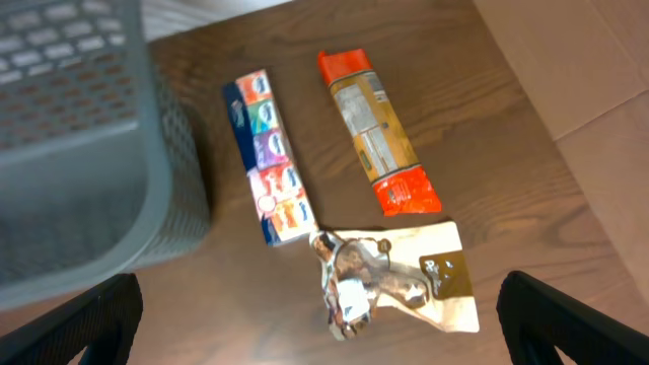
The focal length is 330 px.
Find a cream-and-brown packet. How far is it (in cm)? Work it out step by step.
Pixel: (398, 268)
Edge pixels: (323, 287), (468, 276)
Size in pixels = √((468 − 323)² + (287 − 276)²) = 145 px
Actual size ≈ 20.7 cm
Depth = focal length × actual size / size in pixels = 330 × 20.7 / 145 = 47.1 cm
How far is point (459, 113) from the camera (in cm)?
56.4
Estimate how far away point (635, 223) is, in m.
0.465
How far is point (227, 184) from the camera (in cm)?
52.9
